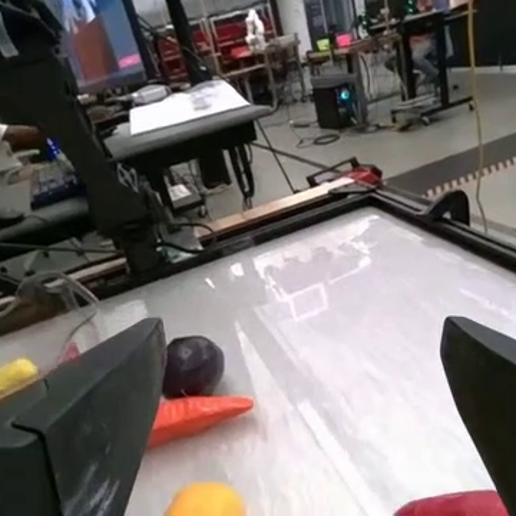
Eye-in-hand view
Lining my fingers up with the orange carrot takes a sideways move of 6.7cm left.
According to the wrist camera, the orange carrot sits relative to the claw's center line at 19.3cm down.
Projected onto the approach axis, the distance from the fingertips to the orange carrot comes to 21.4cm.
